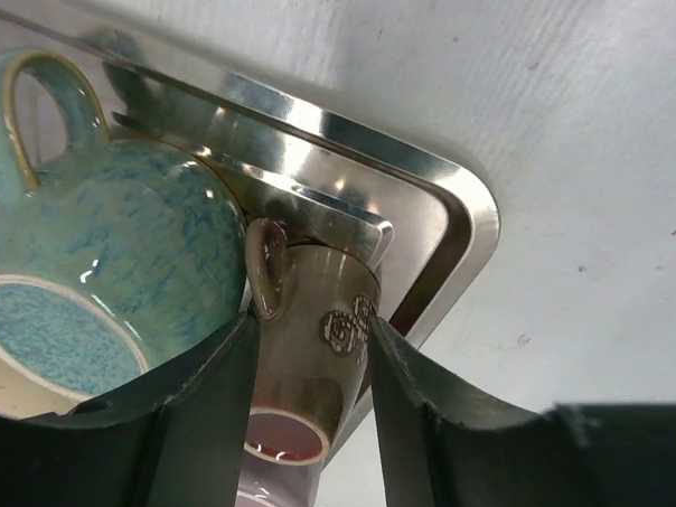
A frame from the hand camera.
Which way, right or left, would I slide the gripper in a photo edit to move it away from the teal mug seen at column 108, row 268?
Right

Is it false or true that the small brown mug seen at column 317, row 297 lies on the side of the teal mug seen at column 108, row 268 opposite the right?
False

